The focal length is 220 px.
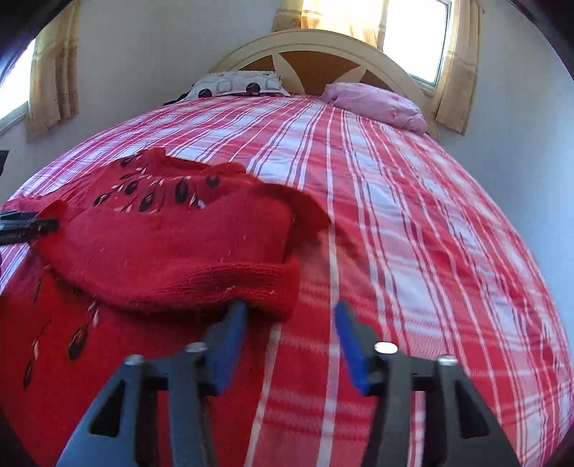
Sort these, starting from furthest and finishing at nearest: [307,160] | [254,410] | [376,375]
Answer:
1. [307,160]
2. [254,410]
3. [376,375]

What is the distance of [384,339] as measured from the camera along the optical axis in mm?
147

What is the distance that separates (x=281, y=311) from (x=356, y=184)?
25.6cm

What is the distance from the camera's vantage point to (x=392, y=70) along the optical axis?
40.65 inches

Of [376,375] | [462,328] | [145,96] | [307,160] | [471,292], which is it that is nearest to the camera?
[376,375]

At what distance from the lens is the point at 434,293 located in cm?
19.0

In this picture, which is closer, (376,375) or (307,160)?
(376,375)

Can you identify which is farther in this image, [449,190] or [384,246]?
[449,190]

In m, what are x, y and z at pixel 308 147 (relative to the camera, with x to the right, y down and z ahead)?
(0.038, -0.205, 0.420)

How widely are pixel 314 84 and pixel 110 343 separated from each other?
1706 mm

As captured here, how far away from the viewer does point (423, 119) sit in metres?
0.944

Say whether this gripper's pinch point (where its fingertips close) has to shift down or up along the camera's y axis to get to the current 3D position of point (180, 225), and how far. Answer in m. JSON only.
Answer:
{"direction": "up", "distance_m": 0.059}

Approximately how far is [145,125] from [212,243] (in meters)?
0.684

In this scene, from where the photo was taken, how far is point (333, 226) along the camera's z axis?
244 millimetres

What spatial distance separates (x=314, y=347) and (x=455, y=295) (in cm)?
17.5

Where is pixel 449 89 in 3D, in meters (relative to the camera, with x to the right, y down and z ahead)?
(1.100, -1.092, 0.926)

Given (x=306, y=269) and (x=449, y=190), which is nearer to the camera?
(x=306, y=269)

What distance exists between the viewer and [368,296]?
0.586 ft

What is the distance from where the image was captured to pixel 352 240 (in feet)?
0.760

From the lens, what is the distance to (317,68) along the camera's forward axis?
116.7cm

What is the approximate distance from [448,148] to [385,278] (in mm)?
1732

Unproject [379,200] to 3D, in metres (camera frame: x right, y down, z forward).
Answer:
(0.131, -0.069, 0.302)

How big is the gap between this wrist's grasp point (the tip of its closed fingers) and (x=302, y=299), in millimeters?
41

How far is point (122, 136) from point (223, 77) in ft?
2.790

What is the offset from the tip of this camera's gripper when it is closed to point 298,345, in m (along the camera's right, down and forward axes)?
(0.004, 0.029, 0.011)

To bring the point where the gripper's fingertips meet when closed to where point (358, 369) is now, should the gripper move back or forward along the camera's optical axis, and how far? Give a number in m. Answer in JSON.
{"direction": "back", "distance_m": 0.059}

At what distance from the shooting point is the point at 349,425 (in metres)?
0.098
